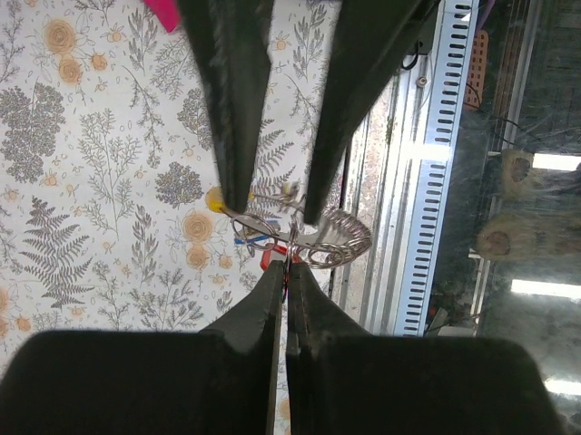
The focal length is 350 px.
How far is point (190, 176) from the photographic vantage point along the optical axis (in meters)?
0.452

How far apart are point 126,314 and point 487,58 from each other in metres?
0.585

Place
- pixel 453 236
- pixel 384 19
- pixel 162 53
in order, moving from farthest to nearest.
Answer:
pixel 453 236, pixel 162 53, pixel 384 19

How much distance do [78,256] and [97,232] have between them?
4.5 centimetres

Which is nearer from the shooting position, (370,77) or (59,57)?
(370,77)

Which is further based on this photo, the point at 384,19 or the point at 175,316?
the point at 175,316

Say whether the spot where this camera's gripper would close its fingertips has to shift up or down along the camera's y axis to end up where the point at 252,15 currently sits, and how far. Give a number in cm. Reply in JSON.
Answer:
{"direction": "up", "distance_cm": 7.5}

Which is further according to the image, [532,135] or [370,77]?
[532,135]

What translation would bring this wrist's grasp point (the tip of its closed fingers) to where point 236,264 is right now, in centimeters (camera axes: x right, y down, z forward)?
(-7.1, 3.7, 32.0)

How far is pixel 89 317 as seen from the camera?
19.18 inches

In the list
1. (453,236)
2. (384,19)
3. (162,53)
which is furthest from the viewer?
(453,236)

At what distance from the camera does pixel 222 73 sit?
86mm

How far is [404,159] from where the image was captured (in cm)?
44.3

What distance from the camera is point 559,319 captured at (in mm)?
471

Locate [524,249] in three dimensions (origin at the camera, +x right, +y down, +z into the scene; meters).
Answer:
(0.304, 0.036, 0.458)

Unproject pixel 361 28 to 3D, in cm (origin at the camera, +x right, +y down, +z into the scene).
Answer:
(1.5, -4.2, 7.6)

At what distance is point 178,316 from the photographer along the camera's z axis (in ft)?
1.586

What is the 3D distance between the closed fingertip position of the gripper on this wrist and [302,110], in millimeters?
328

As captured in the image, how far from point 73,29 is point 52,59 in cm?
4.6

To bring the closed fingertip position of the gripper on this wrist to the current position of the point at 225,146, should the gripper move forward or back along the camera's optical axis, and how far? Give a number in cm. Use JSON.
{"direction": "back", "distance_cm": 5.1}

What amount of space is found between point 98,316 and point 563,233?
2.082ft

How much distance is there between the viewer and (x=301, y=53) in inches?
16.76

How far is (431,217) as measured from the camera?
455 mm

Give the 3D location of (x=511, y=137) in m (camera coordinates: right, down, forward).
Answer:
(0.274, -0.107, 0.438)

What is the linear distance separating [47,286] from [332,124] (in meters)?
0.537

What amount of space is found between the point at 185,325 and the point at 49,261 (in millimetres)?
205

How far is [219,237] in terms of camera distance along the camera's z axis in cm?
46.4
